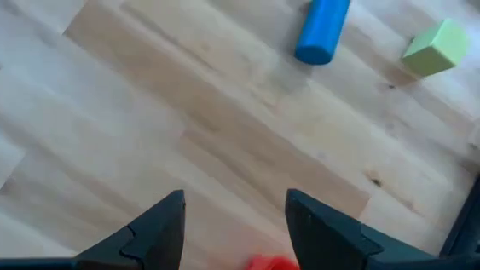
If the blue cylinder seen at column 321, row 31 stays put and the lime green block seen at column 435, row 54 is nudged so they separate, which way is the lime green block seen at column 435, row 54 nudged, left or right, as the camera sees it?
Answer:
right
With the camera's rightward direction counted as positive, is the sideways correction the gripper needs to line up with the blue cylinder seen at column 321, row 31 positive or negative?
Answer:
positive
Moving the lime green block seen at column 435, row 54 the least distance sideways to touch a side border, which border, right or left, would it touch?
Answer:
right
